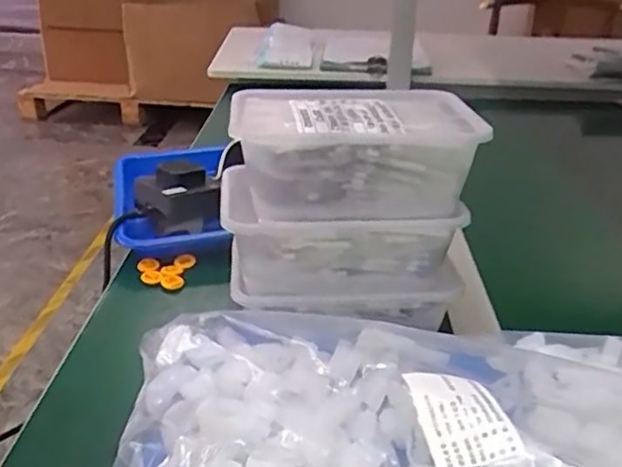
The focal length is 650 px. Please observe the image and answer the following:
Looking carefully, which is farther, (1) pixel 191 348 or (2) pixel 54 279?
(2) pixel 54 279

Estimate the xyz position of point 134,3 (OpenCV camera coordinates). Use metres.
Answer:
(-0.671, -0.873, 2.455)

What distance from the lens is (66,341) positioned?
5.204 feet

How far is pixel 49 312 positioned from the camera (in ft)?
5.595

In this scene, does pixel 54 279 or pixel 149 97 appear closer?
pixel 54 279

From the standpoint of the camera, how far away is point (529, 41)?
3.814ft

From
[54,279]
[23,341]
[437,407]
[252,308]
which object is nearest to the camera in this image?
[437,407]

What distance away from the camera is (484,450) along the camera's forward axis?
289 millimetres

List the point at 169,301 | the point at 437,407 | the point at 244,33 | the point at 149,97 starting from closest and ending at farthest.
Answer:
the point at 437,407
the point at 169,301
the point at 244,33
the point at 149,97

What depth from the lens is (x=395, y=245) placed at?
44.0cm

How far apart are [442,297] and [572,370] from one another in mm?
101

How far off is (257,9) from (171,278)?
6.675ft

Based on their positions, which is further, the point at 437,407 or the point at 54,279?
the point at 54,279

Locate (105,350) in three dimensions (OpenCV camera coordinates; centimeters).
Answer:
(-18.5, 10.6, 58.4)

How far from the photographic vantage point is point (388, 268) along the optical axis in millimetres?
452

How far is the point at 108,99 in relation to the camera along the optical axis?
2.702m

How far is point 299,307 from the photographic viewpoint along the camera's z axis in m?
0.447

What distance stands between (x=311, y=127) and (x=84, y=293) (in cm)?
148.8

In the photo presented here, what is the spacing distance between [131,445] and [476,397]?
0.572 ft

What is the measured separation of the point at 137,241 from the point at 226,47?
33.73 inches

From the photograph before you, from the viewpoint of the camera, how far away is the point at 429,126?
16.30 inches

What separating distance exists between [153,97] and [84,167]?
0.387m

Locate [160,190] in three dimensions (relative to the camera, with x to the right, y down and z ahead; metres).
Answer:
(-0.154, -0.044, 0.661)
